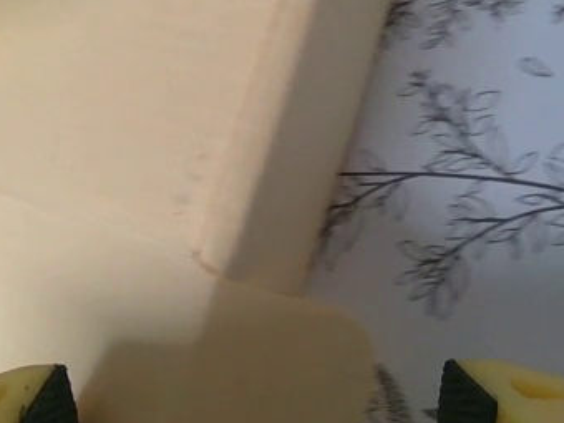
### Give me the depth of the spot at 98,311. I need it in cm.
9.9cm.

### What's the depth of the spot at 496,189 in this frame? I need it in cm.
12.2cm.

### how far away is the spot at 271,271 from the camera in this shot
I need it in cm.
11.2cm.

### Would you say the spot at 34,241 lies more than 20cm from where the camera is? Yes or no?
No.

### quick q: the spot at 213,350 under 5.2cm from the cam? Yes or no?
No.

